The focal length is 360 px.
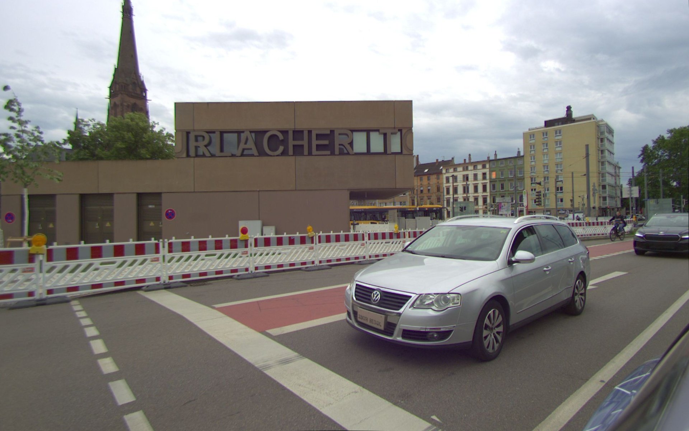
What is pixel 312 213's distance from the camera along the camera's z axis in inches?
753

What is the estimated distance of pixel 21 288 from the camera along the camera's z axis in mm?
7873

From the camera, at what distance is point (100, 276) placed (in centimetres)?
917

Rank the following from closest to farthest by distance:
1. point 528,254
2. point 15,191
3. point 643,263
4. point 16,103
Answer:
point 528,254, point 643,263, point 16,103, point 15,191

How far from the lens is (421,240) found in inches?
212

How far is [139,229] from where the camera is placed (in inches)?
756

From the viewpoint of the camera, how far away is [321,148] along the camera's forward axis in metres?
19.4

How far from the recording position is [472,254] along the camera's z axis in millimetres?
5734

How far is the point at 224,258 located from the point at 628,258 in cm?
1462

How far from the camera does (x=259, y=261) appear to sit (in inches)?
468

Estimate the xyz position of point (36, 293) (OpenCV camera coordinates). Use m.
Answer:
(-6.19, 1.61, 7.27)

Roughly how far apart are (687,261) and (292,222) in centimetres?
1575

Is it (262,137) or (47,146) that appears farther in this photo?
(262,137)

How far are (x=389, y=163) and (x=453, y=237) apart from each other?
44.5ft

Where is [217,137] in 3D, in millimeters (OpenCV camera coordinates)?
(-6548, -3816, 19103)

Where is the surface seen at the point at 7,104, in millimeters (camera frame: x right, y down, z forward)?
(-11112, -3423, 11902)

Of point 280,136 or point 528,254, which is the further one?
point 280,136

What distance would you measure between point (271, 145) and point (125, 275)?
11.4 m

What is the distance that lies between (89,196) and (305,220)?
11.7 m

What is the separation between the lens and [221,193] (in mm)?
19007

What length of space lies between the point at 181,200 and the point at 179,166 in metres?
1.78

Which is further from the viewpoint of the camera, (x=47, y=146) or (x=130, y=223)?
(x=130, y=223)

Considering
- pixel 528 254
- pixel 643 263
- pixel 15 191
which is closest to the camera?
pixel 528 254
